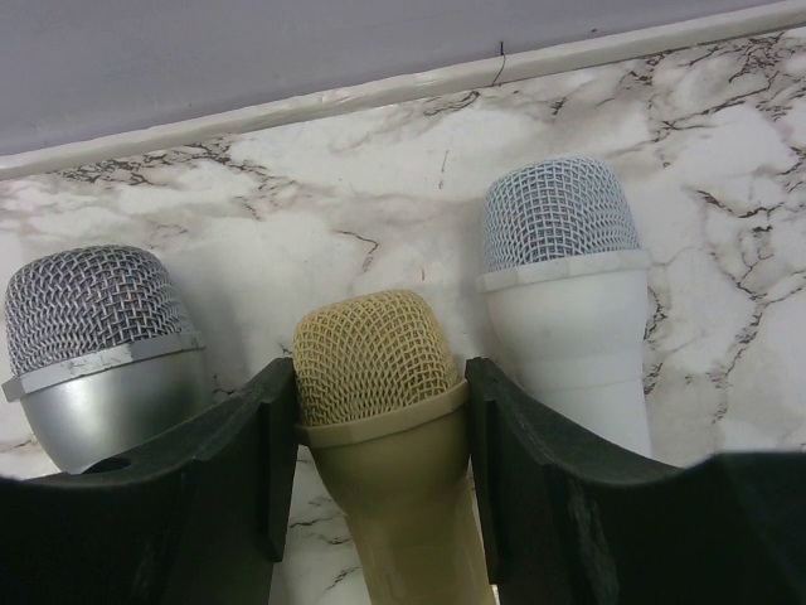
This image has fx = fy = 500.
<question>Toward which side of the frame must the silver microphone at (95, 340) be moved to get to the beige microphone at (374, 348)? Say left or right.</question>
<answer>Right.</answer>
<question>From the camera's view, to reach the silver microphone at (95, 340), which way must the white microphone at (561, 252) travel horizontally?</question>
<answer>Left.</answer>
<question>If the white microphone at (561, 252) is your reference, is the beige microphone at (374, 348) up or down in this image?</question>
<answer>Down.</answer>
